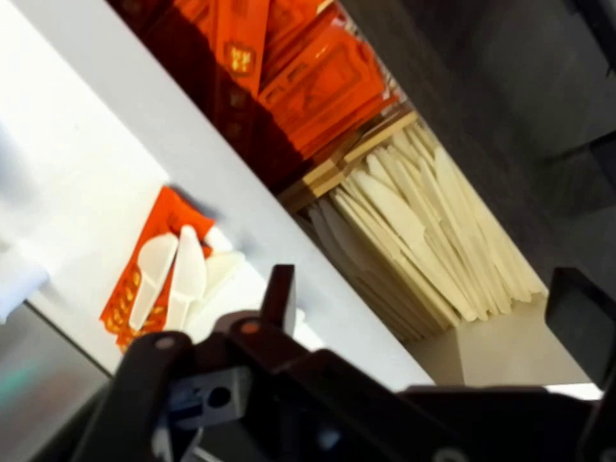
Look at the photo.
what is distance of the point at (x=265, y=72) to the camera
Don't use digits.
Eleven inches
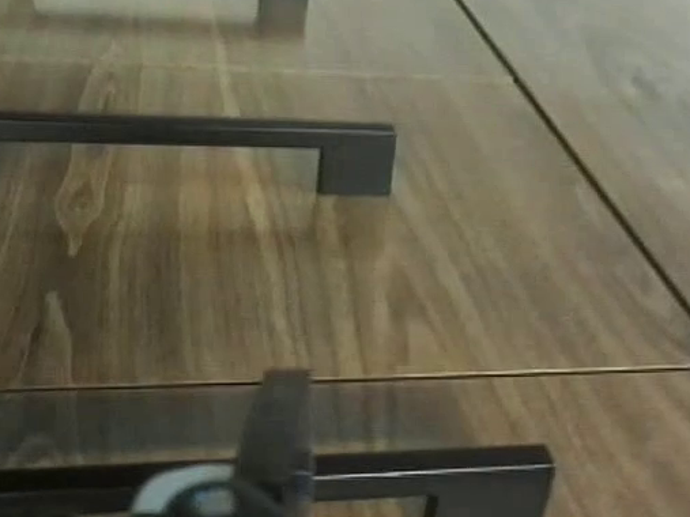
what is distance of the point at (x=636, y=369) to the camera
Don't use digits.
Fifteen inches
